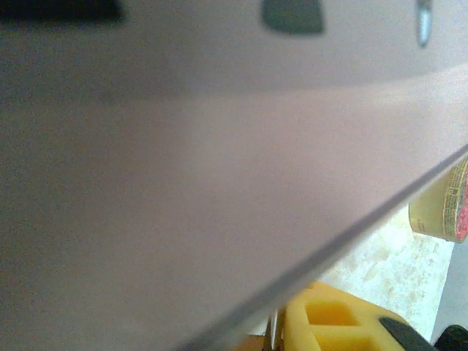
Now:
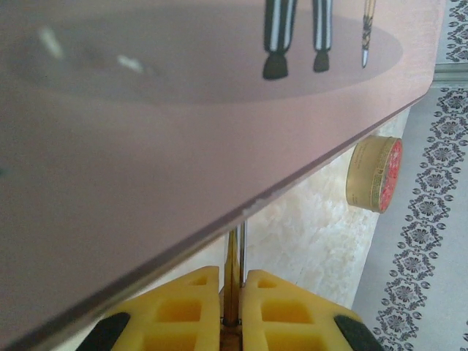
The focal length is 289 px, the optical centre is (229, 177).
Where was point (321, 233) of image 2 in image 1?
[379, 267]
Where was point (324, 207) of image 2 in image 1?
[381, 237]
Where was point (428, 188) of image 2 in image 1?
out of view
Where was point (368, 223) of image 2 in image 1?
[440, 254]
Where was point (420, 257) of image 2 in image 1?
out of view
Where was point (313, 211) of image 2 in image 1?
[367, 242]
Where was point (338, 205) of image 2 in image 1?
[400, 233]
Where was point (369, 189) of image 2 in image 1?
[440, 214]
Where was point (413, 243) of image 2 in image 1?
out of view
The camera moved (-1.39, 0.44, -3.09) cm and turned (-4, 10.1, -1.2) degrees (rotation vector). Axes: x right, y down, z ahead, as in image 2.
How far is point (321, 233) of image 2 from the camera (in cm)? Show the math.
In image 1: (379, 267)
Lens distortion: small
Without the rotation = (379, 267) rotated by (4, -10.1, 1.2) degrees = (316, 242)
Parallax in y = 242 − 233 = 9 px, too small to triangulate
Estimated depth ≈ 32.3 cm
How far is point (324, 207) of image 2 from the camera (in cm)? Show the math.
In image 1: (381, 237)
Lens distortion: small
Without the rotation = (381, 237) rotated by (4, -10.1, 1.2) degrees = (319, 215)
Parallax in y = 215 − 207 = 8 px, too small to triangulate
Estimated depth ≈ 31.3 cm
